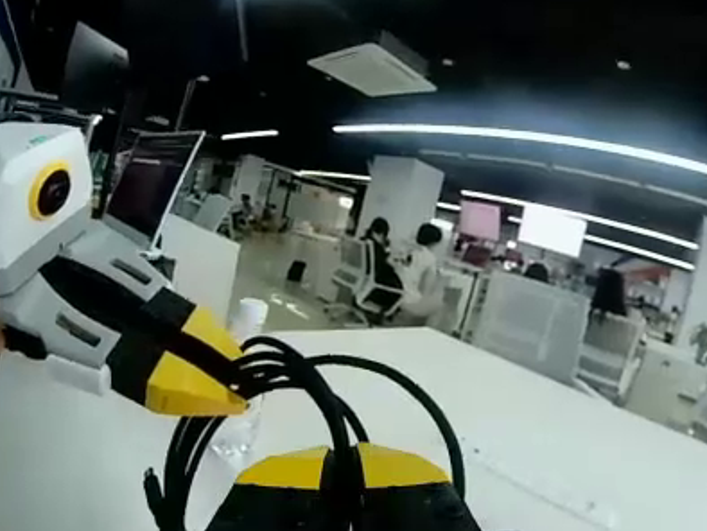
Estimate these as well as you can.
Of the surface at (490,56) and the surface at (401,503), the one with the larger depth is the surface at (490,56).
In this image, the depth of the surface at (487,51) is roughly 281 centimeters.
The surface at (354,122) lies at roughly 489 centimeters from the camera.
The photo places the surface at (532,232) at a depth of 342 centimeters.
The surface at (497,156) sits 475 centimeters from the camera.
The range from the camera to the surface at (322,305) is 425 centimeters.
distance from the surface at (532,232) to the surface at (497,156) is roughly 177 centimeters
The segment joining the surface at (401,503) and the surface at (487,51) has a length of 354 centimeters.
